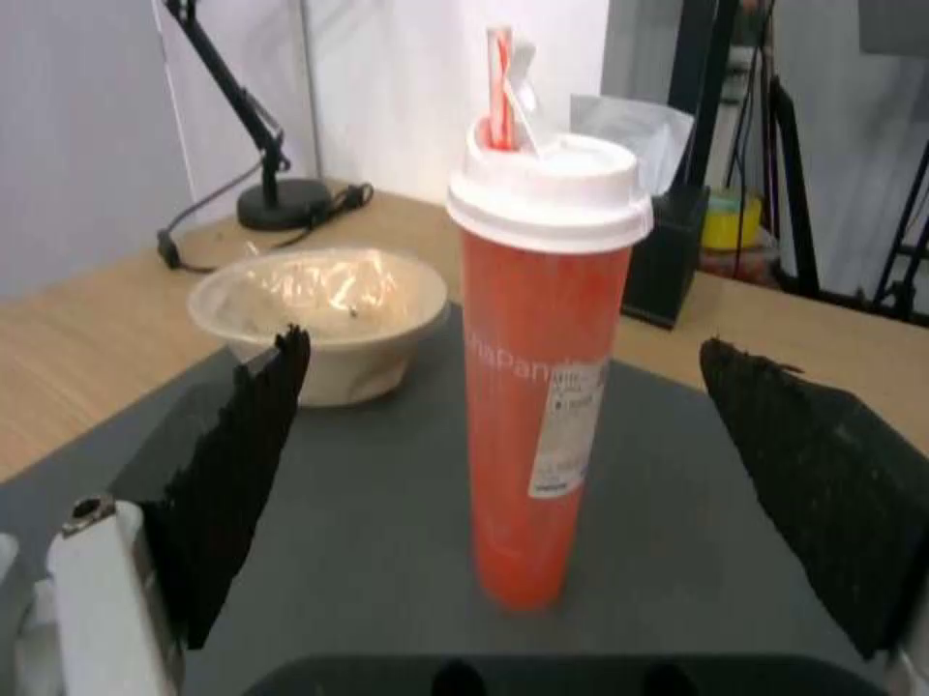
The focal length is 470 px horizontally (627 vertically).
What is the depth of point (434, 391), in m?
0.43
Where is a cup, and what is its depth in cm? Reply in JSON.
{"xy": [553, 223], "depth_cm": 17.7}
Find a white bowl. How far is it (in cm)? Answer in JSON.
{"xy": [366, 303], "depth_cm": 45.0}
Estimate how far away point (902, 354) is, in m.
0.49
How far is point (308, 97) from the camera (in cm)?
86.7
